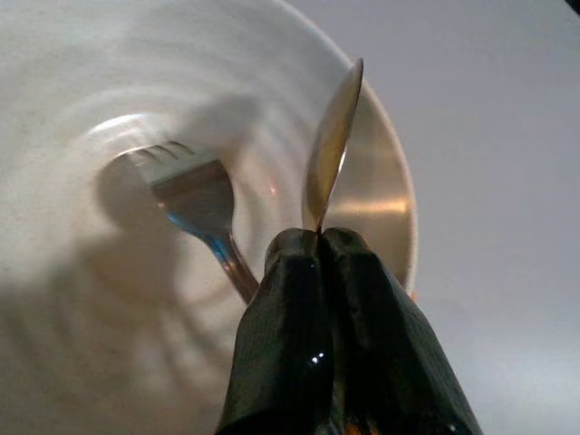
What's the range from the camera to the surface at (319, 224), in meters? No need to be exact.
0.11
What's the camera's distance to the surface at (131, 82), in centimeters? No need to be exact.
13
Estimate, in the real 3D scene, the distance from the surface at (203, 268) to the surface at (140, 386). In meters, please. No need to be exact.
0.04
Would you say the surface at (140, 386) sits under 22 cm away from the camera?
Yes
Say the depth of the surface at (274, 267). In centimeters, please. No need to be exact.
8
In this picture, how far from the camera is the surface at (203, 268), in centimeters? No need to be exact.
14
